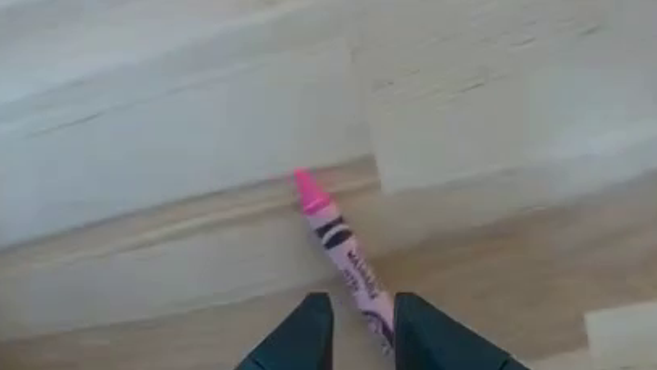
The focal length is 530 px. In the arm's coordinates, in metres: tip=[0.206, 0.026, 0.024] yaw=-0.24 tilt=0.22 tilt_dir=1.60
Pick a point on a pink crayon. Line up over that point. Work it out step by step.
Pink crayon: at (375, 302)
Going straight down, the gripper lands at: (364, 279)
Offset right in the image ≈ 0.002 m
Offset up in the image ≈ -0.006 m
Image right, in the arm's axes = (cos(yaw), sin(yaw)) = (cos(-0.24), sin(-0.24)) = (0.971, -0.238)
Image up, in the arm's axes = (-sin(yaw), cos(yaw)) = (0.238, 0.971)
Move = offset right * image right + offset up * image up = 0.002 * (0.971, -0.238) + (-0.006) * (0.238, 0.971) = (0.001, -0.006) m
Target = tip + move = (0.206, 0.026) + (0.001, -0.006) = (0.207, 0.020) m
Distance to move = sqrt(0.001^2 + (-0.006)^2) = 0.006 m
Lined up before the move (within 0.02 m)? 0.006 < 0.02, so yes
